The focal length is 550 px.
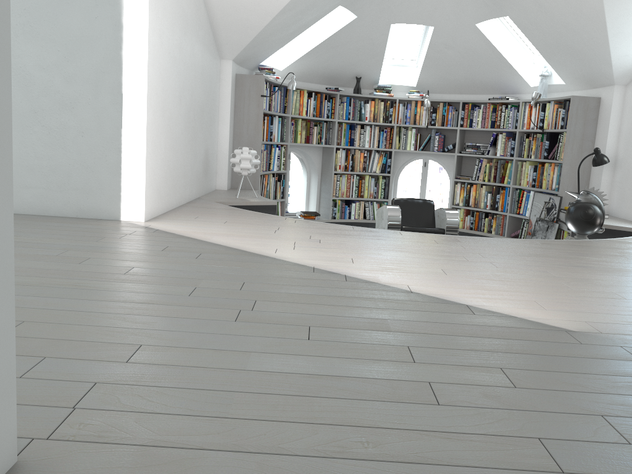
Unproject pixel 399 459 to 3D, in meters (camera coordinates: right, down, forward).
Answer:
(0.17, 0.49, 1.12)

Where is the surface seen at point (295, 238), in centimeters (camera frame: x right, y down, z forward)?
(-13, 12, 355)

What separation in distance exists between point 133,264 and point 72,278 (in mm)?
336

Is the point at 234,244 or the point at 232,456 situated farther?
the point at 234,244

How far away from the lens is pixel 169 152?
14.2 ft

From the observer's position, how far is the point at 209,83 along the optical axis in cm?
565

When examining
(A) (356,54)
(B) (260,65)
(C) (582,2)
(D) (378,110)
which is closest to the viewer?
(C) (582,2)

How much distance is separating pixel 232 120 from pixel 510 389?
545cm

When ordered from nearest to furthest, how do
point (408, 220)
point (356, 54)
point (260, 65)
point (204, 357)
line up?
point (204, 357) → point (408, 220) → point (260, 65) → point (356, 54)

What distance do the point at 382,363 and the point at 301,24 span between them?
17.8ft

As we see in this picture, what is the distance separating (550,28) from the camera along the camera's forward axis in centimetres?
600

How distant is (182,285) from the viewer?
2.29 meters

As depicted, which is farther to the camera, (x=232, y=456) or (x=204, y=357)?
(x=204, y=357)

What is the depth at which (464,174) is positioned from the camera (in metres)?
8.36

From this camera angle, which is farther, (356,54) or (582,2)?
(356,54)

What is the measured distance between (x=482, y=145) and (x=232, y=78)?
150 inches

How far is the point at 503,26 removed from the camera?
23.3 feet

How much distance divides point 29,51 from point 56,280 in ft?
7.05

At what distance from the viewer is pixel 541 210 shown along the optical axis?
6925 millimetres

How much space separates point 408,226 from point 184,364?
17.1 ft

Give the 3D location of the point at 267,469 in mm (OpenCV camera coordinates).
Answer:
(-93, 480, 1055)

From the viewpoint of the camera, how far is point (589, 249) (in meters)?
3.88

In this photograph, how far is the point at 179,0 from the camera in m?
4.34
